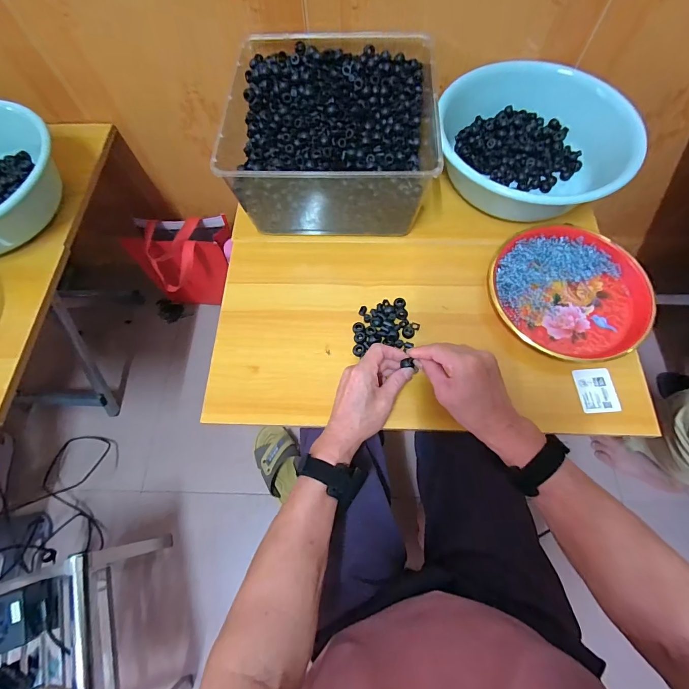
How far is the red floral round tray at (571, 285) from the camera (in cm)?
52.5
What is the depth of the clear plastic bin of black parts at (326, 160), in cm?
57.0
